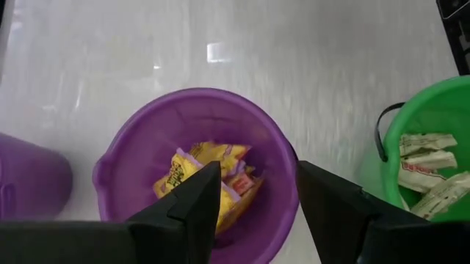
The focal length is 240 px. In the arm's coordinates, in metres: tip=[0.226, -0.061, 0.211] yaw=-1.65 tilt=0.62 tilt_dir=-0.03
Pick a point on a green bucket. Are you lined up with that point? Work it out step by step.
Green bucket: pixel (435, 113)
Spot straight below the gripper: (252, 190)
Offset right in the image ≈ 0.183 m
Offset up in the image ≈ 0.073 m
Image right, in the arm's axes = (cos(yaw), sin(yaw)) = (cos(-1.65), sin(-1.65)) = (-0.079, -0.997)
Image up, in the arm's axes = (-sin(yaw), cos(yaw)) = (0.997, -0.079)
Move = offset right · image right + offset up · image up = 0.183 · (-0.079, -0.997) + 0.073 · (0.997, -0.079) = (0.058, -0.188) m
Target = tip + move = (0.226, -0.061) + (0.058, -0.188) = (0.284, -0.249) m
Length of the move = √(0.058² + (-0.188)²) = 0.197 m
Lined up (within 0.02 m)? 0.197 ≥ 0.02, so no
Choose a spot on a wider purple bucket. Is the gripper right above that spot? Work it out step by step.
Wider purple bucket: pixel (198, 114)
Spot straight below the gripper: (252, 190)
Offset right in the image ≈ -0.053 m
Offset up in the image ≈ 0.073 m
Image right, in the arm's axes = (cos(yaw), sin(yaw)) = (cos(-1.65), sin(-1.65)) = (-0.079, -0.997)
Image up, in the arm's axes = (-sin(yaw), cos(yaw)) = (0.997, -0.079)
Move = offset right · image right + offset up · image up = -0.053 · (-0.079, -0.997) + 0.073 · (0.997, -0.079) = (0.077, 0.047) m
Target = tip + move = (0.226, -0.061) + (0.077, 0.047) = (0.303, -0.014) m
Length of the move = √(0.077² + 0.047²) = 0.090 m
Lined up (within 0.02 m)? 0.090 ≥ 0.02, so no
